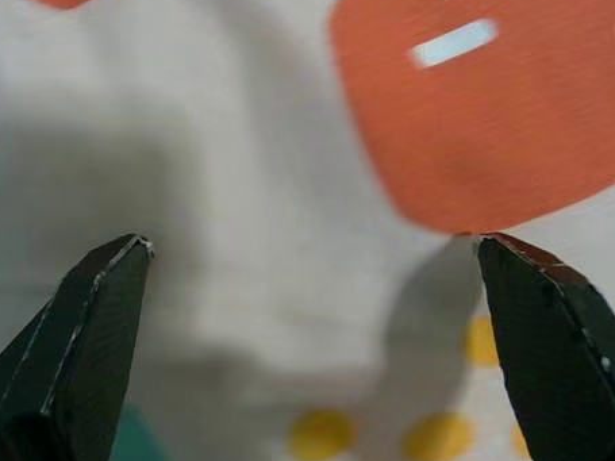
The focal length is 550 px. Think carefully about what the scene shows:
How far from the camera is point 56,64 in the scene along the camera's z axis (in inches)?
4.34

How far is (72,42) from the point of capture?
0.361 feet

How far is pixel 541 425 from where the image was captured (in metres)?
0.088

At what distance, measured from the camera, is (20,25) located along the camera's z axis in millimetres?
110

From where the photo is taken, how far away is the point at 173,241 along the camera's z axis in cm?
11.6

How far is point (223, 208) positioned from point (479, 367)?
0.067 meters

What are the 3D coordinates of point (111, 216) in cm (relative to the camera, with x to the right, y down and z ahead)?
(-4.1, -0.3, 11.4)

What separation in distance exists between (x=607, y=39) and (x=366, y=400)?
3.61 inches

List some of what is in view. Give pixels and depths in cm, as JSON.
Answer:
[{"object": "pillow cover", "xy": [243, 143], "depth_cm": 11.3}]

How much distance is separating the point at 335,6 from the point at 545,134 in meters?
0.049

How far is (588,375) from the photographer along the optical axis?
3.00 inches

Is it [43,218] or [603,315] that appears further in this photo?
[43,218]

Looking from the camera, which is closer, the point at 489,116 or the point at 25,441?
the point at 25,441

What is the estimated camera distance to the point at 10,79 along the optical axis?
0.110 metres

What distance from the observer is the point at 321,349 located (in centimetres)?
12.4

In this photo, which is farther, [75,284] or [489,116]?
[489,116]

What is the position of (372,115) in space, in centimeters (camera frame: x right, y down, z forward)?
(1.3, -2.3, 11.1)

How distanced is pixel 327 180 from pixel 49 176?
5.8 cm
